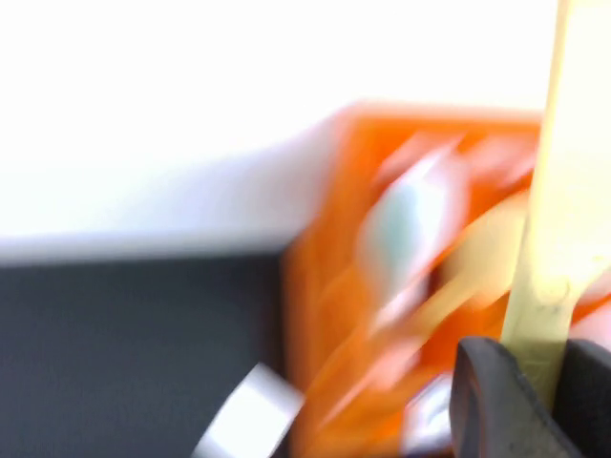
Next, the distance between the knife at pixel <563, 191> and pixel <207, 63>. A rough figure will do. ~0.23 meters
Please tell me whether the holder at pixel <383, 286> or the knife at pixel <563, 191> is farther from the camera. The farther one is the holder.
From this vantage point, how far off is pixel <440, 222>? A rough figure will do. Looks like 0.27 meters.
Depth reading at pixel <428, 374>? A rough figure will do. The camera is 0.30 meters from pixel <428, 374>.
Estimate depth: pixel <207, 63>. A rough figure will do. Somewhere near 0.29 meters.
